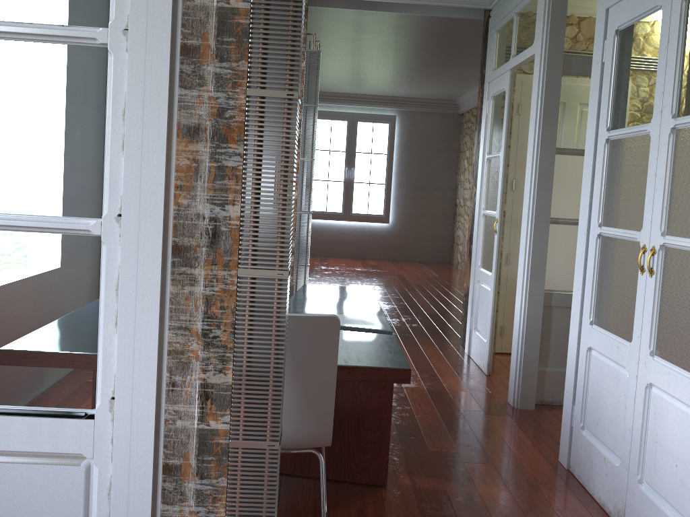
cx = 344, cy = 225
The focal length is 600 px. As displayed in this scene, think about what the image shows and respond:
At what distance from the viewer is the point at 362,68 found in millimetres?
8466

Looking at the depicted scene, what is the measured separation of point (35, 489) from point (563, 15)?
3.46m

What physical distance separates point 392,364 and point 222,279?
100 cm

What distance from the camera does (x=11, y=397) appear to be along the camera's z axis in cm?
139

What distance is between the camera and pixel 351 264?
1010cm

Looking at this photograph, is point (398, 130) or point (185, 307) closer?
point (185, 307)

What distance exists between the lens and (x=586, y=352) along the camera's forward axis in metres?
2.76

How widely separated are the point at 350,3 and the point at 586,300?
3.30 metres

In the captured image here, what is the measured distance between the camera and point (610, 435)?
2.52 metres

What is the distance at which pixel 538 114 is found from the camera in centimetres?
357

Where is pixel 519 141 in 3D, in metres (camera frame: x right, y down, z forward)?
(1.41, -0.68, 4.81)

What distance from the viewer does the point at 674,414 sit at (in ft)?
6.84

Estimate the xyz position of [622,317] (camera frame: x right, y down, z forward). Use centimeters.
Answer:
(116, 38, 248)

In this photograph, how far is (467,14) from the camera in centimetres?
502

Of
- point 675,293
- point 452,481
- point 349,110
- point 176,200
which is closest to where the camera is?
point 176,200

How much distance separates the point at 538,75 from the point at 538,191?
70cm

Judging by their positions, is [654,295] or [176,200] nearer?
[176,200]

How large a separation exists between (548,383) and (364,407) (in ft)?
5.53

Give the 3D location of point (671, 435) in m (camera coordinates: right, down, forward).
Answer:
(1.15, 0.74, 2.10)

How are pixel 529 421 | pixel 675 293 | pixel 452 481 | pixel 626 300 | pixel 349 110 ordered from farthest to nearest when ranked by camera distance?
pixel 349 110
pixel 529 421
pixel 452 481
pixel 626 300
pixel 675 293

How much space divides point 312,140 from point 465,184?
6.44 metres

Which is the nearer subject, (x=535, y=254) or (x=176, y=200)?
(x=176, y=200)

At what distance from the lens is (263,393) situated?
135cm
